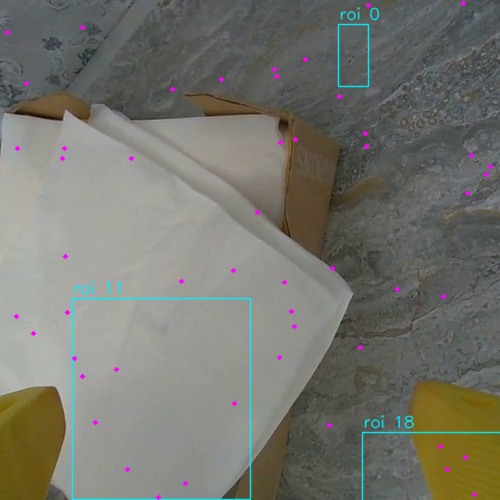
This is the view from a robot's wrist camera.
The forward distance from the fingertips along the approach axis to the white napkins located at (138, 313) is 11.3 centimeters.
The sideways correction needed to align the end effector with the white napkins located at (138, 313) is 5.1 centimeters to the left.
